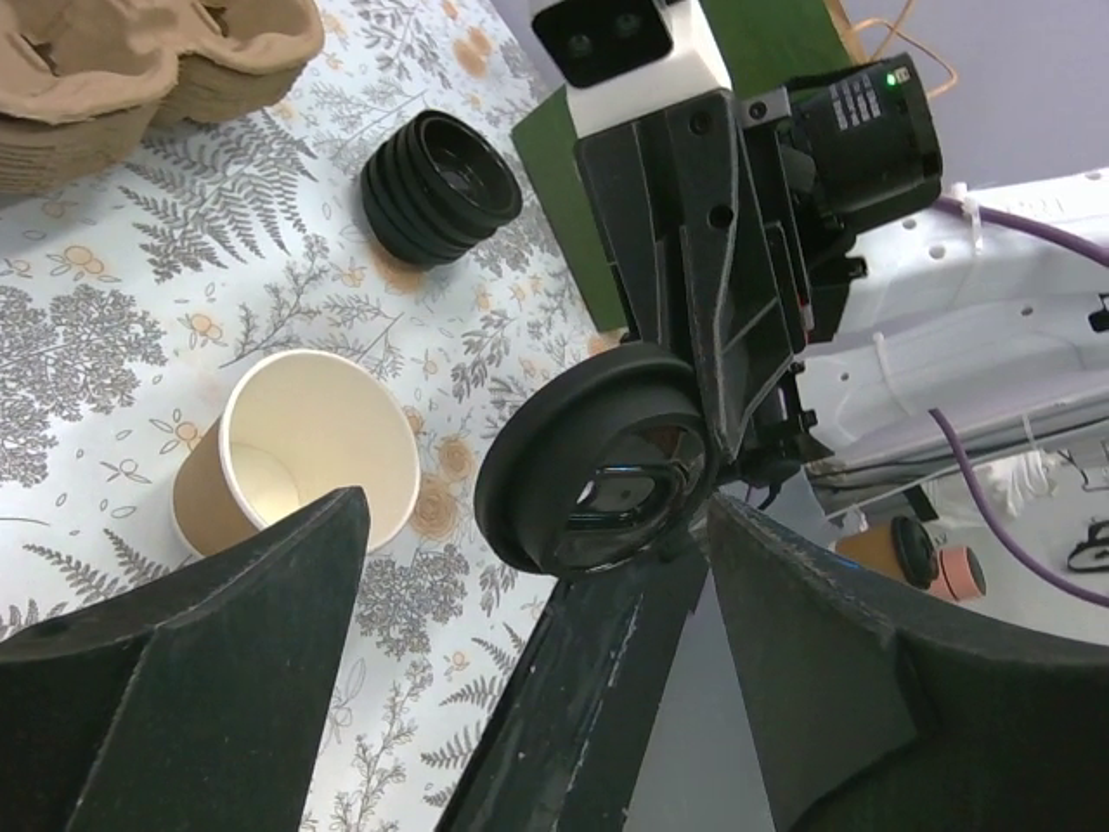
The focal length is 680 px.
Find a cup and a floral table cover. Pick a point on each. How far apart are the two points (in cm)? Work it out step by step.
Cup: at (309, 425), depth ≈ 32.4 cm
Floral table cover: at (217, 252), depth ≈ 37.2 cm
Gap across the image ≈ 11.7 cm
Depth gap = 37.2 − 32.4 = 4.8 cm
Total distance = √(gap across the image² + depth gap²) = √(11.7² + 4.8²) = 12.6 cm
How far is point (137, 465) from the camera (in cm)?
30.5
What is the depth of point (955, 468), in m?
0.806
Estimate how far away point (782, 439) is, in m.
0.531
